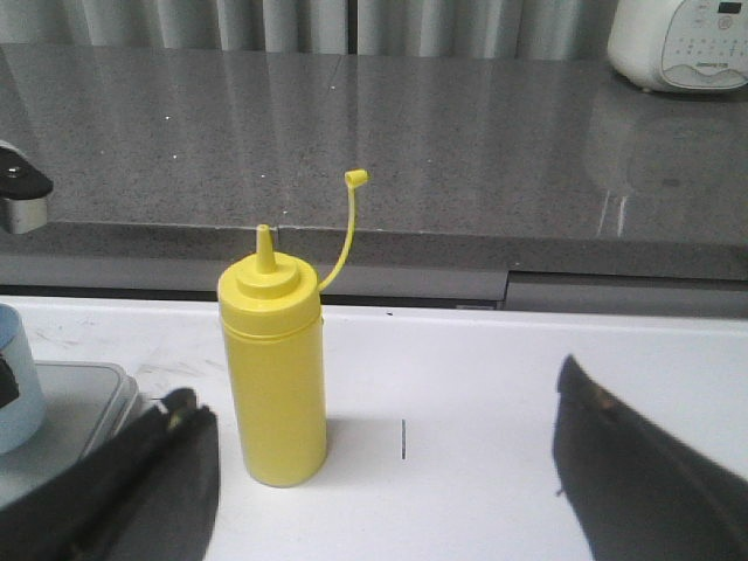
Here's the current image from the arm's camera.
gripper approach offset of the seasoning bottle at (269, 291) (centimeters): 20.8
the cup at (21, 400) depth along approach from the jaw tips (centimeters): 22.8
the cup at (21, 400) lateral side vs the fingertips: left
L/R of the seasoning bottle at (269, 291) w.r.t. gripper: left
